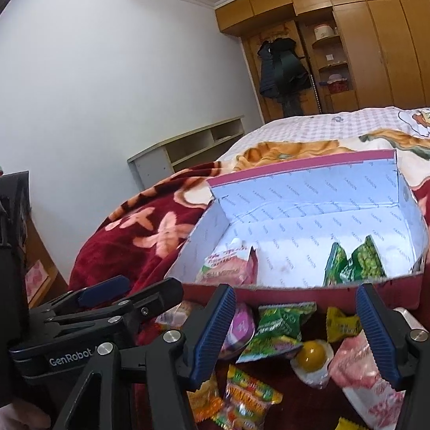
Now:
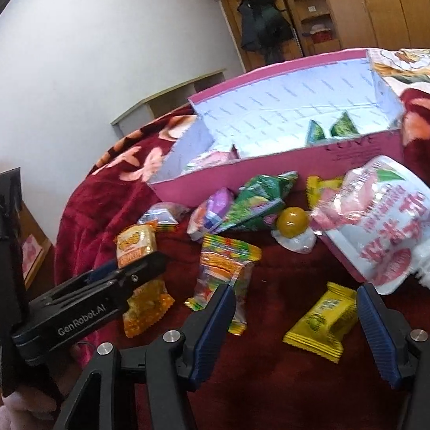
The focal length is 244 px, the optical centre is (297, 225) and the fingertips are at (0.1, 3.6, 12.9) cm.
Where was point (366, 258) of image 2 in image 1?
[374, 413]
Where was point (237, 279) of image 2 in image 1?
[260, 414]
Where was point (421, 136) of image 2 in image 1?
out of view
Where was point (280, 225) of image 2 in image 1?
[298, 359]
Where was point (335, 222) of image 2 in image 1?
[350, 382]
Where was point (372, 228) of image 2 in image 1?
[383, 392]
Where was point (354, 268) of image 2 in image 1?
[362, 419]
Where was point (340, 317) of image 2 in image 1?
out of view
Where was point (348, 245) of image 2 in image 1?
[359, 402]
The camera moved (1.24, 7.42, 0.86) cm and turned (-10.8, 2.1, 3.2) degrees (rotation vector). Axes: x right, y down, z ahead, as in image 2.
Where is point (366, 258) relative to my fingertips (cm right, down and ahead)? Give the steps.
Match in image 1: (374, 413)
Lens distortion: too large to triangulate
Depth ≈ 12.5 cm
Right of the camera ≈ 3.7 cm
Down from the camera ≈ 1.8 cm
From the fingertips = (right, down, depth) - fingertips = (3.7, 1.8, 12.5) - (0.1, 3.6, 12.9) = (3.6, -1.8, -0.4) cm
Would the fingertips close on that exact spot? no
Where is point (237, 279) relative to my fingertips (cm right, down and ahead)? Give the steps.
Match in image 1: (260, 414)
Lens distortion: too large to triangulate
Depth ≈ 14.3 cm
Right of the camera ≈ -3.7 cm
Down from the camera ≈ 3.3 cm
From the fingertips = (right, down, depth) - fingertips = (-3.7, 3.3, 14.3) - (0.1, 3.6, 12.9) = (-3.8, -0.3, 1.4) cm
Would the fingertips close on that exact spot? maybe
